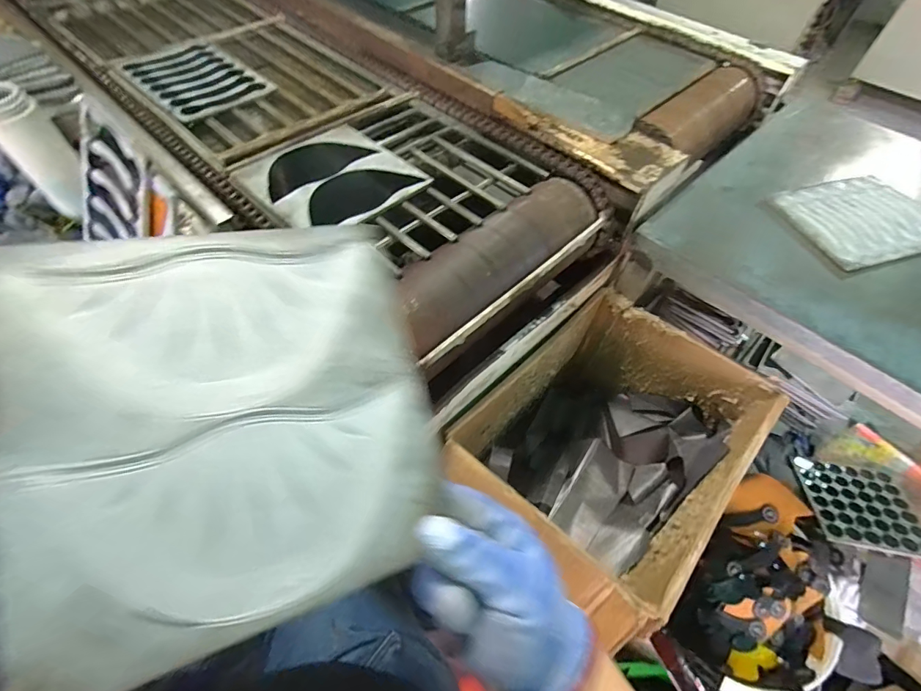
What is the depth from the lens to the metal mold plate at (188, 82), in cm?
69.9
